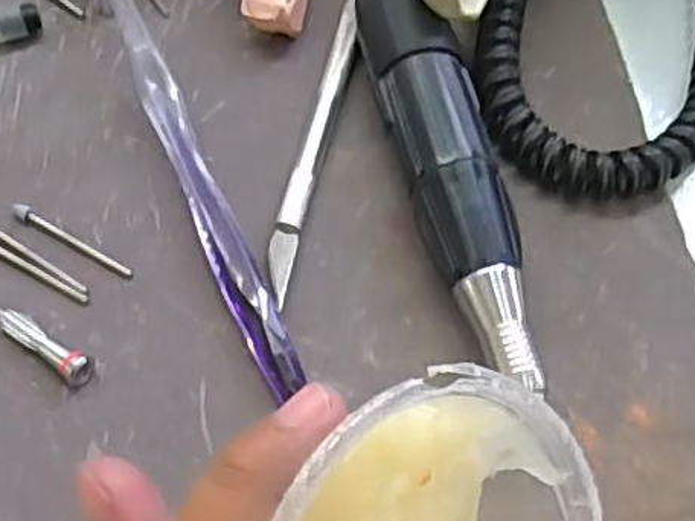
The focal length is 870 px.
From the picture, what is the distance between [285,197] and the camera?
0.869ft

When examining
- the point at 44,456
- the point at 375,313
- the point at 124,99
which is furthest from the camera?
the point at 124,99

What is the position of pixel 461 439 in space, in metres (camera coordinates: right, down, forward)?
(0.025, 0.041, 0.193)

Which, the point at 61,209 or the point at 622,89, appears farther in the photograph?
the point at 622,89

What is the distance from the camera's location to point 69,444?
22.9 centimetres

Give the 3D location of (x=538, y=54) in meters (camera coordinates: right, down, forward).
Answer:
(0.062, -0.066, 0.301)

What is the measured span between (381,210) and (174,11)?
4.01 inches

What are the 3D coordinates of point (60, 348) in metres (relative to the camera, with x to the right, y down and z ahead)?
(-0.079, 0.025, 0.238)

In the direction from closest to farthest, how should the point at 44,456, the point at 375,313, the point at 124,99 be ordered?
the point at 44,456
the point at 375,313
the point at 124,99

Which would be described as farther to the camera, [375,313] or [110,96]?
[110,96]

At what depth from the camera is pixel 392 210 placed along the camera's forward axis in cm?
27.1

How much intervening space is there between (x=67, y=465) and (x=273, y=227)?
90 millimetres

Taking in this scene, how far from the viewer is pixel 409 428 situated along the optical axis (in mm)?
180

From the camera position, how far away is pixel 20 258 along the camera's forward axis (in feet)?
0.835

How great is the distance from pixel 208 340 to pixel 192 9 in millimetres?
123

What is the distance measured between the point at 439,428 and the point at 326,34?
6.28 inches

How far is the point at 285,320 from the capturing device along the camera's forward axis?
25.0cm

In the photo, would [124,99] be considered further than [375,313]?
Yes

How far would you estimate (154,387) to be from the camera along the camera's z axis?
0.781ft

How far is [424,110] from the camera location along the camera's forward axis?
0.259 metres

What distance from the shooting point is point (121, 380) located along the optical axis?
9.40 inches

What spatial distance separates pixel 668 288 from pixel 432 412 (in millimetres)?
111

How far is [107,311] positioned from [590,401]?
5.48 inches
